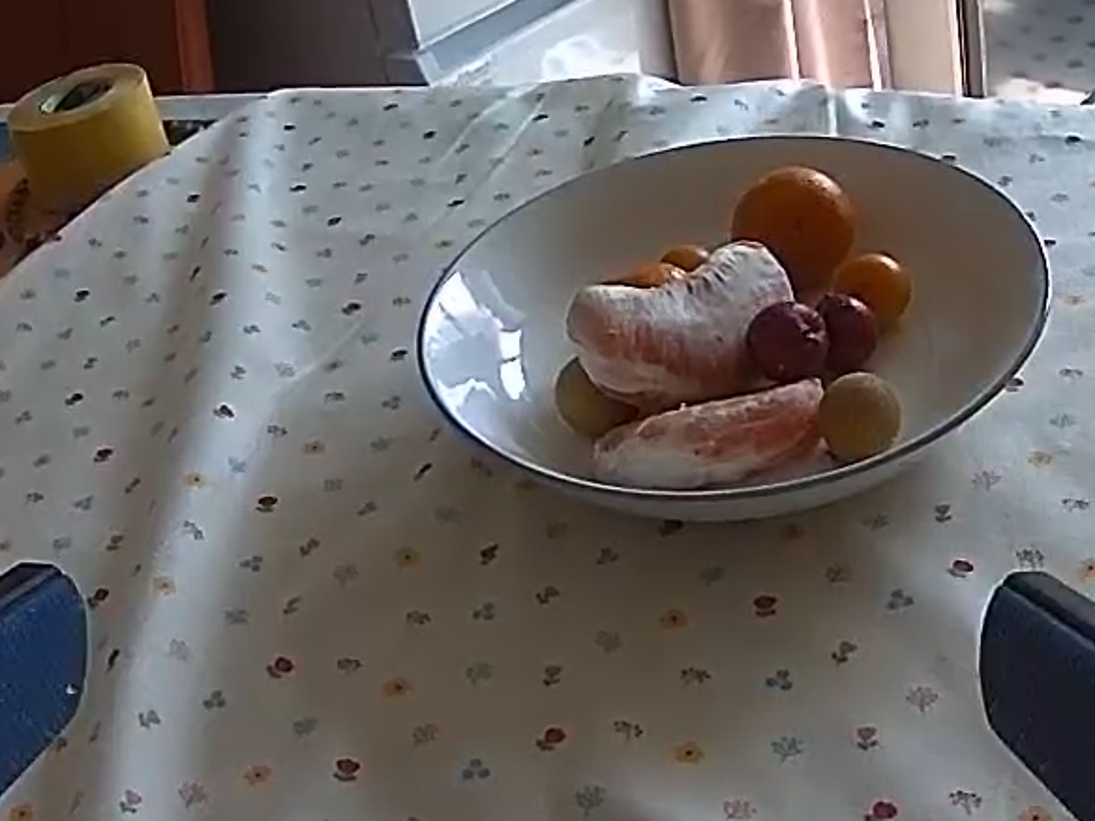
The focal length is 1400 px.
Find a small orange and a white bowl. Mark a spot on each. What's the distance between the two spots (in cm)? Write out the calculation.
Small orange: at (792, 210), depth ≈ 48.7 cm
White bowl: at (979, 268), depth ≈ 45.8 cm
Gap in the image plane ≈ 6.3 cm
Depth gap = 48.7 − 45.8 = 2.9 cm
Distance = √(gap in the image plane² + depth gap²) = √(6.3² + 2.9²) = 6.9 cm
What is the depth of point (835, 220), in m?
0.485
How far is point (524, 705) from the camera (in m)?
0.363
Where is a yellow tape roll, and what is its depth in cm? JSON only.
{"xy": [85, 134], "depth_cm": 69.6}
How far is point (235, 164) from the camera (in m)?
0.686
